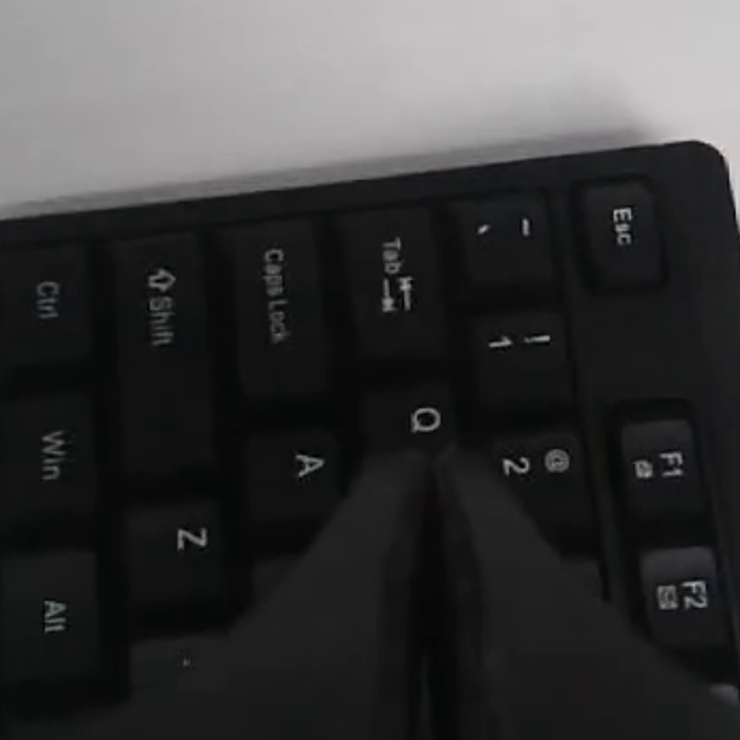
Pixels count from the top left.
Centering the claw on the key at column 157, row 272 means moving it 4.3 cm to the left and 1.4 cm up.
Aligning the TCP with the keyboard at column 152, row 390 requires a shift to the left.
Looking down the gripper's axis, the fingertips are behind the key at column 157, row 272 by 6.4 cm.
